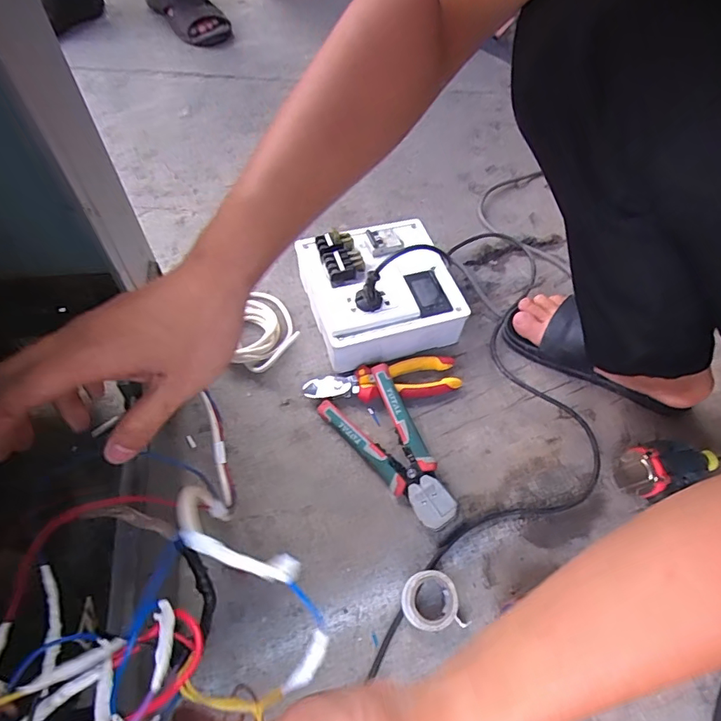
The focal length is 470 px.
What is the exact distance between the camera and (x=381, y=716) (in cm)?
23.5

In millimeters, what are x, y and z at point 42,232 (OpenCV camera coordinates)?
(-297, -119, 472)

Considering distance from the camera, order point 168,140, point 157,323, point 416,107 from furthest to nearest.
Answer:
point 168,140 → point 416,107 → point 157,323

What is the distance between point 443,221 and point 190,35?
80.5cm

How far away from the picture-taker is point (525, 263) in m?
0.744

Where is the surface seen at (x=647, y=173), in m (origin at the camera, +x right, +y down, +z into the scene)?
(0.181, -0.117, 0.289)

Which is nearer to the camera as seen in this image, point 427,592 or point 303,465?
point 427,592

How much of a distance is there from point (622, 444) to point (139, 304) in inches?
22.22

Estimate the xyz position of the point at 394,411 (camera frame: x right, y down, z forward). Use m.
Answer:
(0.043, 0.062, 0.562)

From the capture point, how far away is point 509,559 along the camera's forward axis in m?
0.505

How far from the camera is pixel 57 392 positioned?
27.9cm

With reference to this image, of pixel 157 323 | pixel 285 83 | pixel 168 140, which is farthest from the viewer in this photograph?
pixel 285 83

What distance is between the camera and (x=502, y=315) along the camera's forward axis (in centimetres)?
70.5

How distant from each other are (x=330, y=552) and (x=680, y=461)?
0.408 metres

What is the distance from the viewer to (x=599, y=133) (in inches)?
11.50

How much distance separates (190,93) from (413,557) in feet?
3.238

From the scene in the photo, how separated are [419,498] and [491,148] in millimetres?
752

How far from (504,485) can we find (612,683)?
0.311 m

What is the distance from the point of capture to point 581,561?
0.969ft

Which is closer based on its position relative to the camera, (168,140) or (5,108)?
(5,108)

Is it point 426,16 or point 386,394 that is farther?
point 386,394

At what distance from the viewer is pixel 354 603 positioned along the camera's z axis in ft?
1.574

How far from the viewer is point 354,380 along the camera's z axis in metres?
0.605
